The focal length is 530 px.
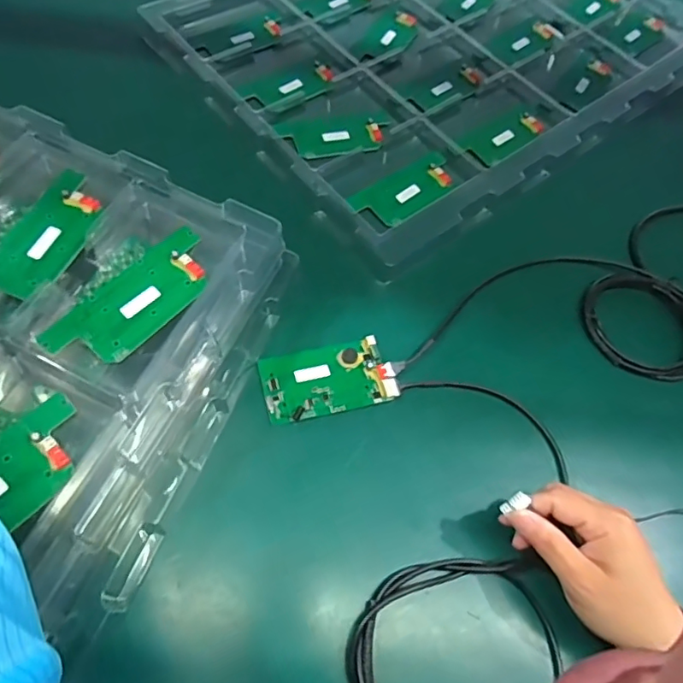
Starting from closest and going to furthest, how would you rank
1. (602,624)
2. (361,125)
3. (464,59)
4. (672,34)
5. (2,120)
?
(602,624) → (2,120) → (361,125) → (464,59) → (672,34)

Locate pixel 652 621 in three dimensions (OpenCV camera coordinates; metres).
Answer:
(0.192, 0.173, 0.353)

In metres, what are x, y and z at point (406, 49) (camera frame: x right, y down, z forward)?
(0.082, -0.372, 0.667)

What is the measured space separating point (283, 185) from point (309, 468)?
0.968 ft

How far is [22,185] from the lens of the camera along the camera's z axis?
42.9 cm

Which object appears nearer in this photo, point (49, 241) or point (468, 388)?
point (49, 241)

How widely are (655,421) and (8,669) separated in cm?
50.3

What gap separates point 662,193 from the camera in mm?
719

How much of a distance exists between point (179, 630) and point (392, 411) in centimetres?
22.5

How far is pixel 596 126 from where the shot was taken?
63.3 cm

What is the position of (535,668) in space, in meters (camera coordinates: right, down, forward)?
(0.134, 0.228, 0.394)

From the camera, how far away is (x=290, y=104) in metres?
0.591

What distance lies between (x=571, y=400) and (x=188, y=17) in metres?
0.634

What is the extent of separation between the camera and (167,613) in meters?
0.369

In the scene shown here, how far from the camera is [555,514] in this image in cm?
38.2

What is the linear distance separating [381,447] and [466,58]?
0.527 metres

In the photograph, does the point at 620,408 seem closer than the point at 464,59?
Yes

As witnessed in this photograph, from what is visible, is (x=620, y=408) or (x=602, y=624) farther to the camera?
(x=620, y=408)

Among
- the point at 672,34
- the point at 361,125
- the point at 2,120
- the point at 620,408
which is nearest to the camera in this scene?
the point at 2,120

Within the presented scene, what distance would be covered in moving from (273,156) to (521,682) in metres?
0.500

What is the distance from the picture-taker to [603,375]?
0.507 meters

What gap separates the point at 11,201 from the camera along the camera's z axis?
1.369ft

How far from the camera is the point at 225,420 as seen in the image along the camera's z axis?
16.76 inches
